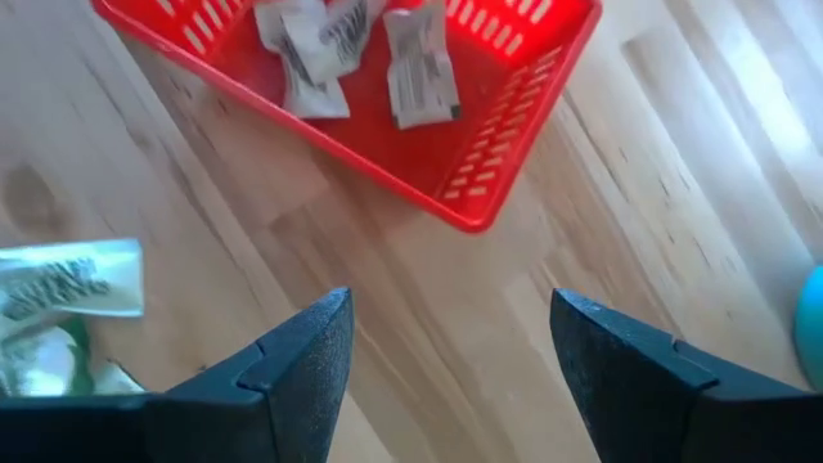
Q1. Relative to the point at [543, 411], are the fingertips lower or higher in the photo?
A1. higher

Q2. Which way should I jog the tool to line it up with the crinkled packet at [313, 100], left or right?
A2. left

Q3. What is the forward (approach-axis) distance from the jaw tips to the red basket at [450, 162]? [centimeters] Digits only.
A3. 11.1

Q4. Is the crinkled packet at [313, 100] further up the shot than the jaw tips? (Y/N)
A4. Y

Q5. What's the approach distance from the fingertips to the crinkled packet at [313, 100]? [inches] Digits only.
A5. 4.0

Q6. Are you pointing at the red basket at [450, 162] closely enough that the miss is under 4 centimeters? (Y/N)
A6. Y

